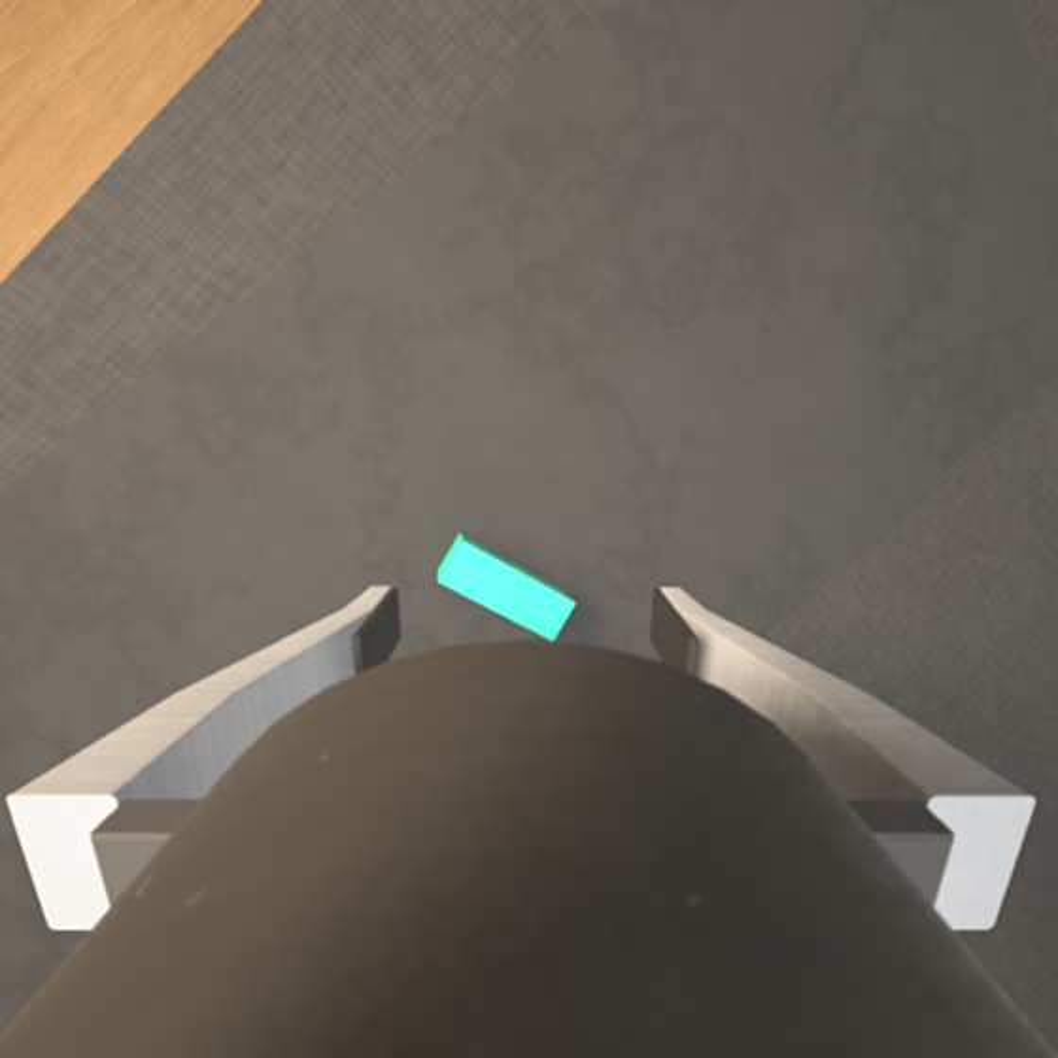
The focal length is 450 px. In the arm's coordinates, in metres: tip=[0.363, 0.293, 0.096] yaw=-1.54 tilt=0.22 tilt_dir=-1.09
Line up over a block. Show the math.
Block: pixel (505, 588)
Where the gripper would land: (502, 573)
Error right in the image ≈ 0.001 m
Error up in the image ≈ -0.007 m
Image right, in the arm's axes = (cos(yaw), sin(yaw)) = (cos(-1.54), sin(-1.54)) = (0.031, -1.000)
Image up, in the arm's axes = (-sin(yaw), cos(yaw)) = (1.000, 0.031)
Move = error right × image right + error up × image up = 0.001 × (0.031, -1.000) + (-0.007) × (1.000, 0.031) = (-0.007, -0.001) m
Goal = tip + move = (0.363, 0.293) + (-0.007, -0.001) = (0.356, 0.292) m
Length of the move = √((-0.007)² + (-0.001)²) = 0.007 m
Lined up before moving (within 0.02 m)? 0.007 < 0.02, so yes
